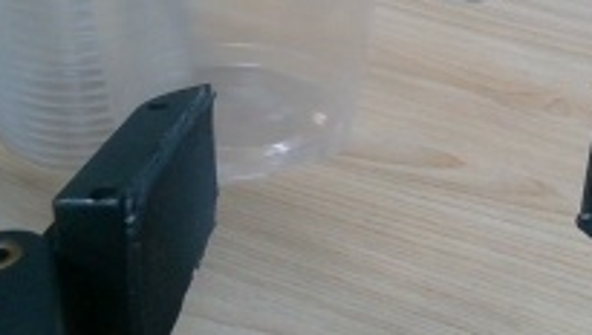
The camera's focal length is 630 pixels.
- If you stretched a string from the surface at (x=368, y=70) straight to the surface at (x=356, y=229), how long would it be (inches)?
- 3.8 in.
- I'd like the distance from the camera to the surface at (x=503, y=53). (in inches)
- 12.2 in.
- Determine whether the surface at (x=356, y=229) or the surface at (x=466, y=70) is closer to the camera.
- The surface at (x=356, y=229).
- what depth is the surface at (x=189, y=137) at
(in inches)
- 3.6 in.
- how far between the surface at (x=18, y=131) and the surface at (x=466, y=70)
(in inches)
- 7.6 in.
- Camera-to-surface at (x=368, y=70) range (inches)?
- 11.3 in.
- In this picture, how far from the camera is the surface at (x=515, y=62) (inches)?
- 12.0 in.
